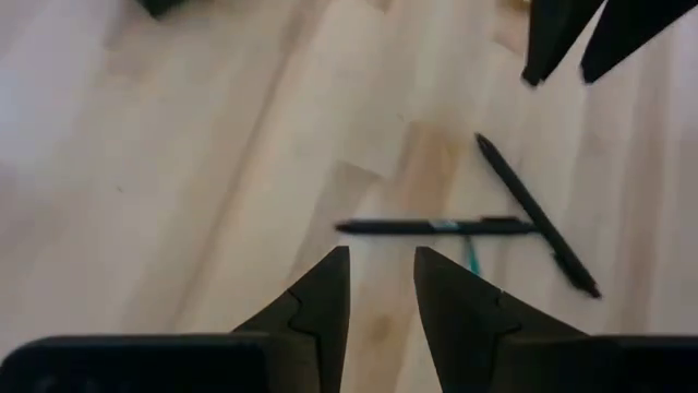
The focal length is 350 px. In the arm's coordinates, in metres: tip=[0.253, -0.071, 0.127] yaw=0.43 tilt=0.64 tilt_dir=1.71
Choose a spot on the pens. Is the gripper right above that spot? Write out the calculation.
Pens: pixel (437, 227)
Spot straight below the gripper: (327, 278)
Error right in the picture ≈ 0.078 m
Error up in the picture ≈ 0.036 m
Picture right, in the arm's axes = (cos(yaw), sin(yaw)) = (cos(0.43), sin(0.43)) = (0.909, 0.417)
Picture up, in the arm's axes = (-sin(yaw), cos(yaw)) = (-0.417, 0.909)
Move = error right × picture right + error up × picture up = 0.078 × (0.909, 0.417) + 0.036 × (-0.417, 0.909) = (0.056, 0.065) m
Target = tip + move = (0.253, -0.071) + (0.056, 0.065) = (0.309, -0.006) m
Length of the move = √(0.056² + 0.065²) = 0.086 m
Lined up (within 0.02 m)? 0.086 ≥ 0.02, so no
